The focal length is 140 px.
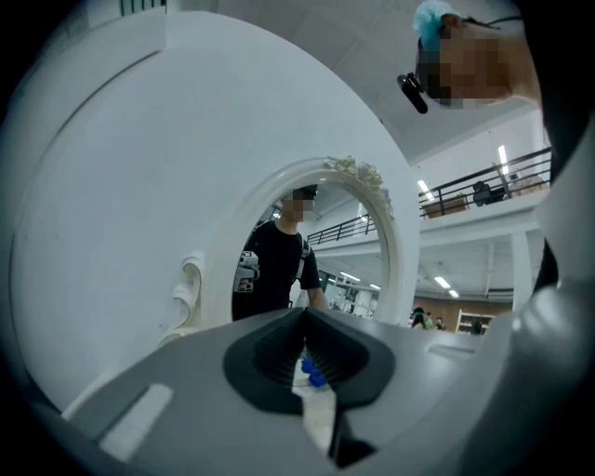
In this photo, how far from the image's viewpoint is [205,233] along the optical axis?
225mm

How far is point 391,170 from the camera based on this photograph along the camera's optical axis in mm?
583

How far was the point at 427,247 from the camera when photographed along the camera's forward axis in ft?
7.080

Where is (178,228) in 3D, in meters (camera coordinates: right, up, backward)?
(-0.220, 0.017, -0.204)

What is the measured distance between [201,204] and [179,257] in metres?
0.104

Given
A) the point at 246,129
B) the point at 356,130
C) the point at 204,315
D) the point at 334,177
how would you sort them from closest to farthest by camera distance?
the point at 204,315 → the point at 246,129 → the point at 334,177 → the point at 356,130

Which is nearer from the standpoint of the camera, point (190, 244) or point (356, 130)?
point (190, 244)

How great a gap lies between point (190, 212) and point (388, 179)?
70.2cm

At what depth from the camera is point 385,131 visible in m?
0.691

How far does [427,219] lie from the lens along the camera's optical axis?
7.092ft

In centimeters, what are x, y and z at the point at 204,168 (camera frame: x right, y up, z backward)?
(-19.1, 13.7, -22.9)

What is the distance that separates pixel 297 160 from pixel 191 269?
0.321 metres

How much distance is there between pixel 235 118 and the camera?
0.863ft

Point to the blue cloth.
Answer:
(314, 377)

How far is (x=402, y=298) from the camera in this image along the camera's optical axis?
0.415m

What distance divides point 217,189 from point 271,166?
0.124 m

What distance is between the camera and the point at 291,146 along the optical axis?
31.7cm

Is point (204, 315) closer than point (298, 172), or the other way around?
point (204, 315)
